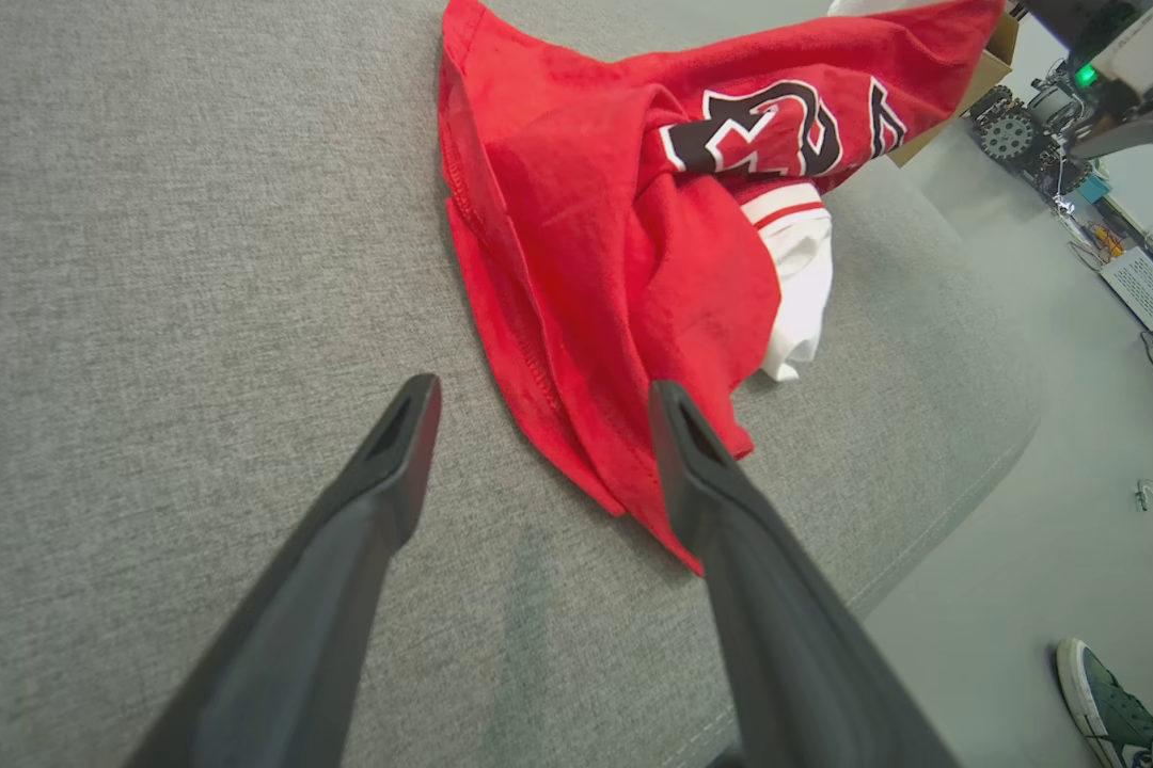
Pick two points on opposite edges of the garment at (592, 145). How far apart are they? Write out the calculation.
Physical size ≈ 17.3 cm
Endpoints: (441, 61), (831, 277)
Size in pixels = sqrt((831 - 441)^2 + (277 - 61)^2) = 446 px
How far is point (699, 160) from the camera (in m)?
0.17
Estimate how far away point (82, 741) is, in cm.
8.7
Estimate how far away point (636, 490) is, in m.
0.15
